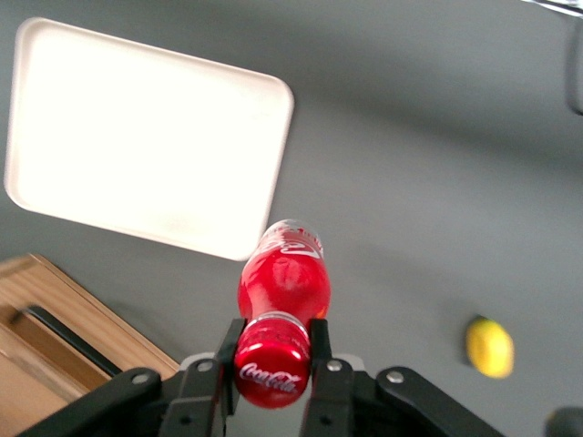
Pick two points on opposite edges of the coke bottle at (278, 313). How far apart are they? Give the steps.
Physical size ~ 3.8 cm
Edge pixels: (240, 311), (324, 316)
Size in the image = sqrt((324 - 240)**2 + (316 - 311)**2) = 84 px
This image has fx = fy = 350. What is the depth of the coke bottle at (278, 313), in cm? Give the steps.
Distance = focal length * physical size / size in the image = 350 * 3.8 / 84 = 15.8 cm
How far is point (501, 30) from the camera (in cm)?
46.8
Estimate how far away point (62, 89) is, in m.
0.481
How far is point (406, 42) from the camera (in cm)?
46.9
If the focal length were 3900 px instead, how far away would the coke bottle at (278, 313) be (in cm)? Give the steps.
Distance = focal length * physical size / size in the image = 3900 * 3.8 / 84 = 176.4 cm
